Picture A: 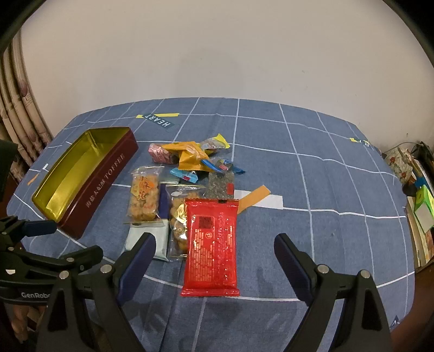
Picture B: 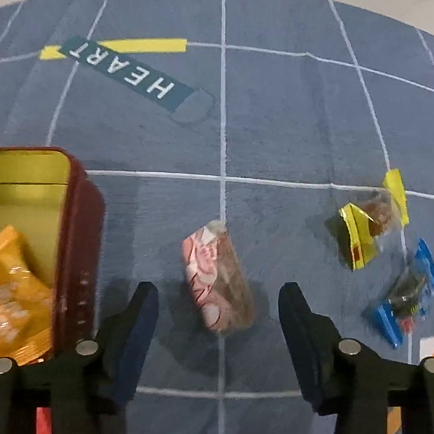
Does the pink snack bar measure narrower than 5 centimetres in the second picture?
Yes
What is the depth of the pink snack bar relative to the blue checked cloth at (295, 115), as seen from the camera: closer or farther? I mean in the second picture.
closer
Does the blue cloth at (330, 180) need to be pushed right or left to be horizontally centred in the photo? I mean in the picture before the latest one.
left
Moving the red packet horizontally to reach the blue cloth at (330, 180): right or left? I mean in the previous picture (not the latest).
right
